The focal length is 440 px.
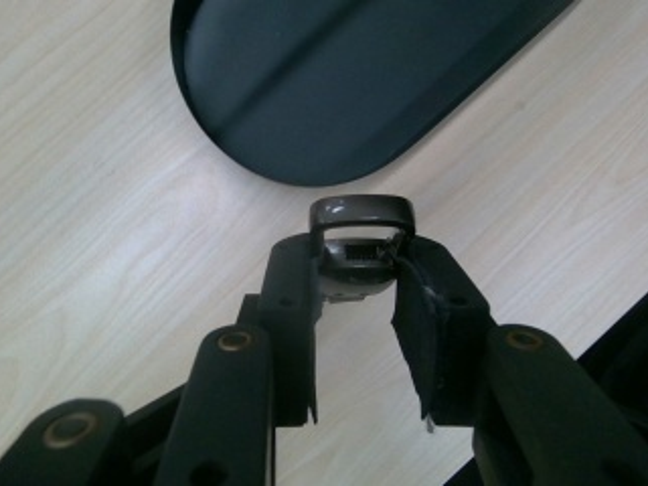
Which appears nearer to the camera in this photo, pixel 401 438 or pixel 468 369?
pixel 468 369

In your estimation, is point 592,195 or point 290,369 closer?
point 290,369

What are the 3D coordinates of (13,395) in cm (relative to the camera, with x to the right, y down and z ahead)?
(-19.0, 9.3, 26.0)

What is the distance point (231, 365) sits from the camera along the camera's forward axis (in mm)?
65

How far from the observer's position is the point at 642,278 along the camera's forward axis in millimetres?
292

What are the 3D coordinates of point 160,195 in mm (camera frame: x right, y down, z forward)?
(-98, -28, 259)

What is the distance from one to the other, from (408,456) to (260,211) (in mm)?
185

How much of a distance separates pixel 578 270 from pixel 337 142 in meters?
0.18

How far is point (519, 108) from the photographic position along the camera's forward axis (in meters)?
0.28

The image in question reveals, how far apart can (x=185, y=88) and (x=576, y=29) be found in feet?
0.80

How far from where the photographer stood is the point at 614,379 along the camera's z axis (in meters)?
0.36

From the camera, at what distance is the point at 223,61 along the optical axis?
25.5 centimetres

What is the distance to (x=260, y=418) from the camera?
2.18 inches

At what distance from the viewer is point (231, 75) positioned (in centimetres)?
25.6

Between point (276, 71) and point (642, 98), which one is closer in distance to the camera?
point (276, 71)

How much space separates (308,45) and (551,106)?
0.16 m

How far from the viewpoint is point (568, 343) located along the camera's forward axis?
11.43 inches
